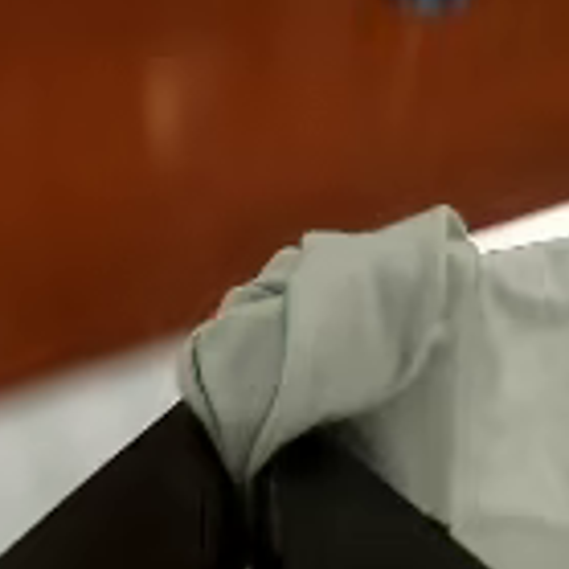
**Question:** How much more distant than the spot at 30,419 is the spot at 214,186?
**Answer:** The offset in depth of the spot at 214,186 relative to the spot at 30,419 is 154 mm.

**Question:** What's the depth of the spot at 202,235 in this frame?
**Answer:** The spot at 202,235 appears at a camera distance of 876 mm.

**Question:** Distance of the spot at 264,194 from the lens?
**Answer:** Along the camera's viewing axis, the spot at 264,194 is 914 mm out.

**Question:** What's farther from the viewpoint: the spot at 79,431 or the spot at 546,59?
**Answer:** Seen from the camera, of the spot at 79,431 and the spot at 546,59 the further one is the spot at 546,59.

**Question:** Say whether the spot at 42,390 is located less than 500 mm from the camera that shot this. Reply YES or NO.
**Answer:** NO

